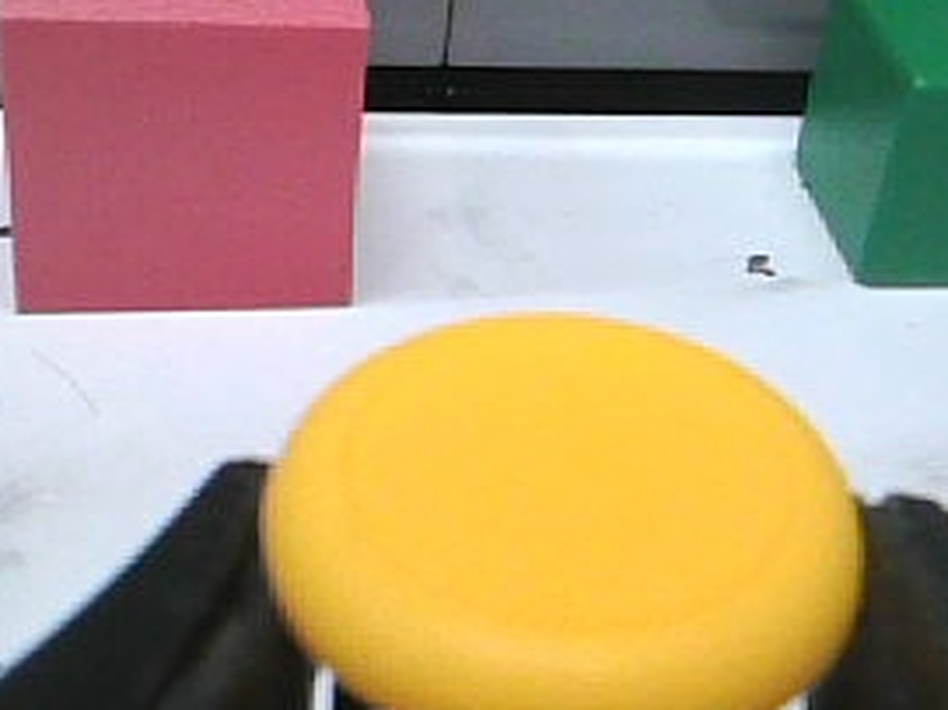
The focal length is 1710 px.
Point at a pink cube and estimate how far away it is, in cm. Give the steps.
Position in the image: (183, 8)
Opposite edges: (1, 87), (362, 87)
Size in the image = 362 - 1 = 361 px
Real size: about 5.8 cm
Distance from the camera = focal length * real size / size in the image = 1710 * 5.8 / 361 = 27.5 cm
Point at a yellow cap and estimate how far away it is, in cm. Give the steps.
Position in the image: (564, 536)
Opposite edges: (267, 538), (858, 538)
Size in the image = 858 - 267 = 591 px
Real size: about 3.6 cm
Distance from the camera = focal length * real size / size in the image = 1710 * 3.6 / 591 = 10.4 cm
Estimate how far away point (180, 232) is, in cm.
30.3
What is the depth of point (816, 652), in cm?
10.0
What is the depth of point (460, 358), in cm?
11.6
